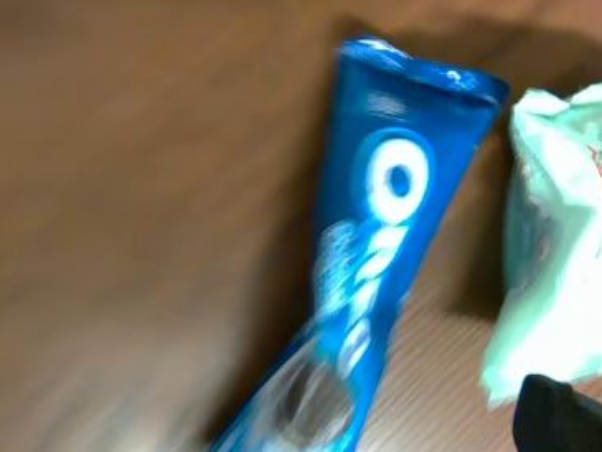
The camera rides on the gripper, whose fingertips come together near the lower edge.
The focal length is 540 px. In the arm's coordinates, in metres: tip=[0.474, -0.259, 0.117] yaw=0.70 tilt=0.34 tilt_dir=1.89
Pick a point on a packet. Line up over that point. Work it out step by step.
Packet: pixel (589, 139)
Spot straight below the gripper: (190, 285)
Gap right in the picture ≈ 0.140 m
Gap up in the picture ≈ 0.060 m
Picture right, in the arm's axes = (cos(yaw), sin(yaw)) = (cos(0.70), sin(0.70)) = (0.765, 0.644)
Picture up, in the arm's axes = (-sin(yaw), cos(yaw)) = (-0.644, 0.765)
Move = gap right · picture right + gap up · picture up = 0.140 · (0.765, 0.644) + 0.060 · (-0.644, 0.765) = (0.068, 0.136) m
New position = tip + move = (0.474, -0.259) + (0.068, 0.136) = (0.542, -0.123) m
Length of the move = √(0.068² + 0.136²) = 0.152 m
Lined up already (within 0.02 m)? 0.152 ≥ 0.02, so no
